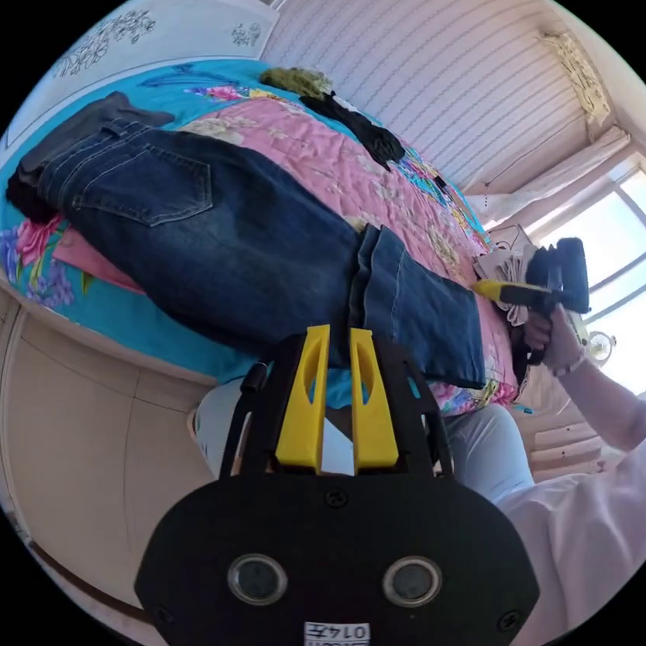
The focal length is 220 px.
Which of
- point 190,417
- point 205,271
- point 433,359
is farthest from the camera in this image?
point 190,417

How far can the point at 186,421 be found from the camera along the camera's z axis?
0.585 meters

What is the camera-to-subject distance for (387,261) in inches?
13.90

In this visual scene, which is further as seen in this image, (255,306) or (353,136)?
(353,136)

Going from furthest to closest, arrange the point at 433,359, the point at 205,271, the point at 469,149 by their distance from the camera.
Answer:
the point at 469,149
the point at 433,359
the point at 205,271

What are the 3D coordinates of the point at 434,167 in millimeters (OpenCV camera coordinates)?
(959, -1409, 1502)

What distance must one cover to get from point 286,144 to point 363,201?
0.236 metres

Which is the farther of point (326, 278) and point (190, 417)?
point (190, 417)

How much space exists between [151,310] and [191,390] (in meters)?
0.542

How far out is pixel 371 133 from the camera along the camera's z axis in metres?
0.793

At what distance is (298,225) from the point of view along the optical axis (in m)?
0.278

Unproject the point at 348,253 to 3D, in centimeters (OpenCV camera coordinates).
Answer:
(3.8, -10.7, 32.5)

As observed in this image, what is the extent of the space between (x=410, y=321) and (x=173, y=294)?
1.048ft

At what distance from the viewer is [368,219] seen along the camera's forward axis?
0.419 meters

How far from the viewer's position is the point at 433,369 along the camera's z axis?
1.089 ft

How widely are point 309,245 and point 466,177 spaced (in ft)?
7.729

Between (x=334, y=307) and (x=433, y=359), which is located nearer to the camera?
(x=334, y=307)

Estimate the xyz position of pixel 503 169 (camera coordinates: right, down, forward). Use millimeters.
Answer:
(1748, -1566, 1356)

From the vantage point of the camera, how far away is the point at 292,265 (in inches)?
10.13

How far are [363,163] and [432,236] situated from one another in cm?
32.9

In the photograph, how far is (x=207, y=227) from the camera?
0.203 meters

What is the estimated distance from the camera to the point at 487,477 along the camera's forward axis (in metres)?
0.302

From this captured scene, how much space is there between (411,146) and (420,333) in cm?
199.9
